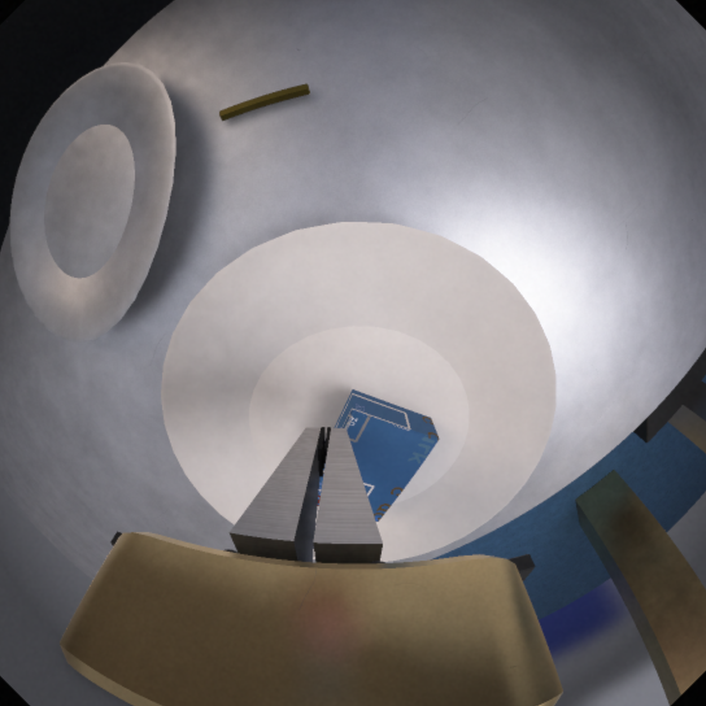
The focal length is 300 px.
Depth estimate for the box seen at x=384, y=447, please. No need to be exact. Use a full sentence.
From the lens, the box seen at x=384, y=447 is about 6 inches away.
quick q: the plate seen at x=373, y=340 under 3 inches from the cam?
No
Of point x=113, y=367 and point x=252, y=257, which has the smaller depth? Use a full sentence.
In the comparison between point x=113, y=367 and point x=252, y=257, the closer to the camera is point x=252, y=257.
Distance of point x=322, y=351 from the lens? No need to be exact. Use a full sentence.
As far as I can tell, point x=322, y=351 is 6 inches from the camera.
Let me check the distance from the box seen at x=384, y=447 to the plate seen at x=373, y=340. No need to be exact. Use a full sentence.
The box seen at x=384, y=447 and the plate seen at x=373, y=340 are 2 inches apart.
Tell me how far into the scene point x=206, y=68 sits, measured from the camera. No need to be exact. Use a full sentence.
The camera depth at point x=206, y=68 is 4 inches.
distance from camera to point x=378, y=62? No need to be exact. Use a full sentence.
Point x=378, y=62 lies at roughly 4 inches from the camera.
